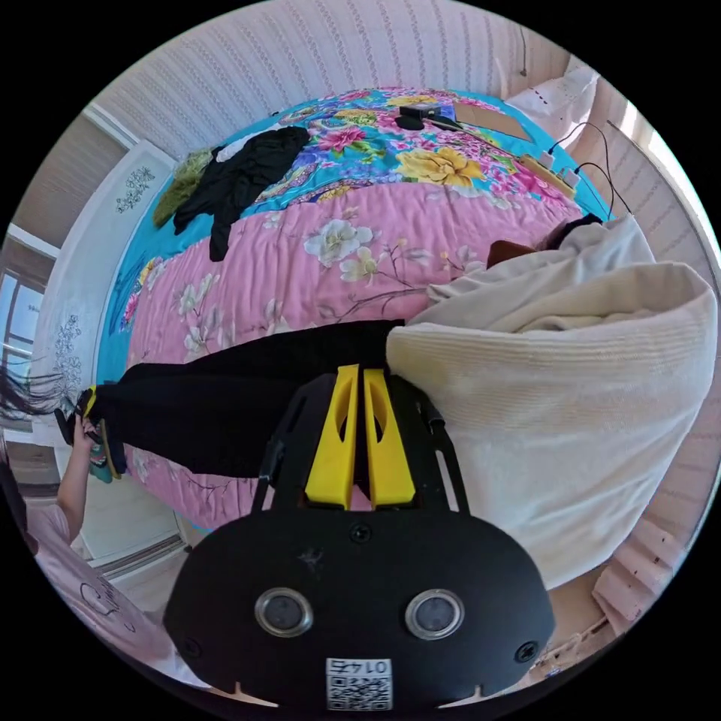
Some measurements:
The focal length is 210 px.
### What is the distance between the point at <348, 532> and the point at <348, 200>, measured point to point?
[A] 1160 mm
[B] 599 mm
B

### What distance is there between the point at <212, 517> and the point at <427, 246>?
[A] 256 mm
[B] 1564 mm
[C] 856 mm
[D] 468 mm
C

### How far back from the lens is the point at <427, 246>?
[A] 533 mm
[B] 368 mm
B

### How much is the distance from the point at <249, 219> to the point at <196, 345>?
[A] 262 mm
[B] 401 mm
B

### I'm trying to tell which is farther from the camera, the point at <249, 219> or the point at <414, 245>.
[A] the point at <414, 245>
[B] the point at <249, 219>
B

